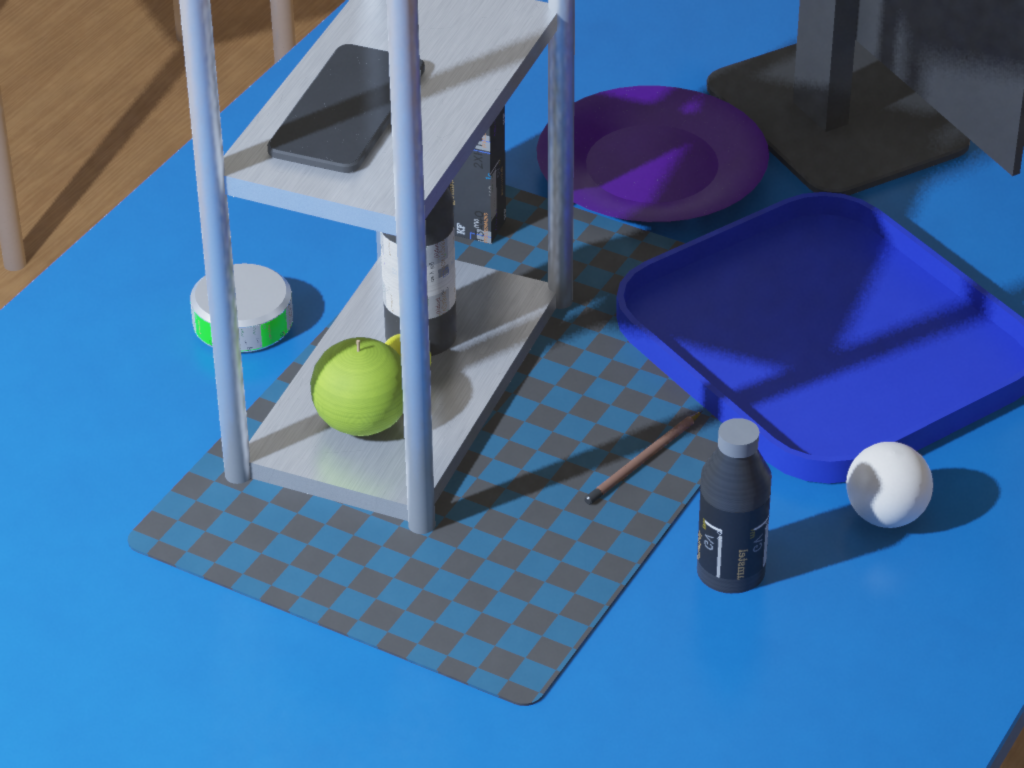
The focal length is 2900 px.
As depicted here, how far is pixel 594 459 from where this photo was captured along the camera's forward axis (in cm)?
233.1

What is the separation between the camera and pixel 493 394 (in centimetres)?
237.0

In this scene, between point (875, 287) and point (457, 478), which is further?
point (875, 287)

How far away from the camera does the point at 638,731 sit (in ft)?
6.921

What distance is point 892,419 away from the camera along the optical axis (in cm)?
236.1

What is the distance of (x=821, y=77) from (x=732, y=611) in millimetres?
634

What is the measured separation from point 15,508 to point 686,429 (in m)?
0.541

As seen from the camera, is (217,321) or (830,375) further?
(830,375)

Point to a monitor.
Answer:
(868, 107)

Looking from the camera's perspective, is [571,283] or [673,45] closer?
[571,283]

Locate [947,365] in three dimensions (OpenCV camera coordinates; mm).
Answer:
(362, -15, 2413)

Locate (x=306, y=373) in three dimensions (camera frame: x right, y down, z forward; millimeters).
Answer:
(-169, -9, 2389)

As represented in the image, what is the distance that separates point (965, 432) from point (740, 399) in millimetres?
184

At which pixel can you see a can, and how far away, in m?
(254, 307), 2.431 m

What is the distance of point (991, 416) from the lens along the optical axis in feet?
7.782

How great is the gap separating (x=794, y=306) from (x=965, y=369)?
16.0cm

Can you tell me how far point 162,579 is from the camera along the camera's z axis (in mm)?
2234

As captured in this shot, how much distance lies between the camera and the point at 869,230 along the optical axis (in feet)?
8.378

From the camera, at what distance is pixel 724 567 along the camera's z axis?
220.1 centimetres
